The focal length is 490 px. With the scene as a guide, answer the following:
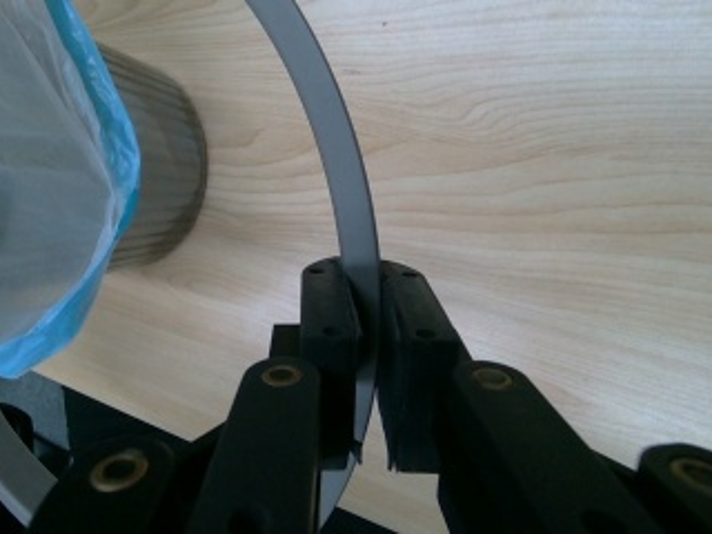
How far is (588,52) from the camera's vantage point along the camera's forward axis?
0.884 ft

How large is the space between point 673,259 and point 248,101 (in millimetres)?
285

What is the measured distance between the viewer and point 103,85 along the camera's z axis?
258mm

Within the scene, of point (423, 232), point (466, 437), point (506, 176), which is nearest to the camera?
point (466, 437)

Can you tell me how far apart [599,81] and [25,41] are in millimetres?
295

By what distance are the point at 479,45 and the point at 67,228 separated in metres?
0.255

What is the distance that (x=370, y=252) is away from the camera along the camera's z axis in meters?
0.094

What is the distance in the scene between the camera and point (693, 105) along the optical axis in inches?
10.08

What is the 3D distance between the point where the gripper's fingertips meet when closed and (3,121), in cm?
20.1

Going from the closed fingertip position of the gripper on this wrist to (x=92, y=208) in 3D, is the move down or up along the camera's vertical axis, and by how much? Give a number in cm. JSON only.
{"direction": "up", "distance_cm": 3.9}

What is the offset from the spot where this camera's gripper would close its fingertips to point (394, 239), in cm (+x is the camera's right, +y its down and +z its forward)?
(2.5, -2.5, 20.9)

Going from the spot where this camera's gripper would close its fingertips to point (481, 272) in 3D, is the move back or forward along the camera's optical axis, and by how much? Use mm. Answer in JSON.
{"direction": "forward", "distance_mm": 191}

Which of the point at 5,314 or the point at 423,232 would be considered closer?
the point at 5,314

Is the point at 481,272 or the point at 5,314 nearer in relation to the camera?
the point at 5,314

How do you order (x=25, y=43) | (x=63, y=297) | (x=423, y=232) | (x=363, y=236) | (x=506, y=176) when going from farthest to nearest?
(x=423, y=232) → (x=506, y=176) → (x=63, y=297) → (x=25, y=43) → (x=363, y=236)

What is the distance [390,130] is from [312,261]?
105 millimetres

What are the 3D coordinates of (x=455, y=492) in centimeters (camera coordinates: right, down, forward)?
(1.4, 3.3, 7.2)

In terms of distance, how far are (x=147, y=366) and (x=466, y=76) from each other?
34.7cm

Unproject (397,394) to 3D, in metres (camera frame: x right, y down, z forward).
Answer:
(0.007, 0.021, 0.080)

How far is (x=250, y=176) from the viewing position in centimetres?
35.8

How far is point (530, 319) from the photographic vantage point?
296mm

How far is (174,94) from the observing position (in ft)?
1.158

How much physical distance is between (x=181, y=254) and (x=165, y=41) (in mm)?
171

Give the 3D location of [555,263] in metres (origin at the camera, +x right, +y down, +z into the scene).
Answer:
(0.114, -0.002, 0.288)

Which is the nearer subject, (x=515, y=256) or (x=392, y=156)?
(x=515, y=256)

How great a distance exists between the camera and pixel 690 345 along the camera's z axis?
0.269 m

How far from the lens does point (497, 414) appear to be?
65mm
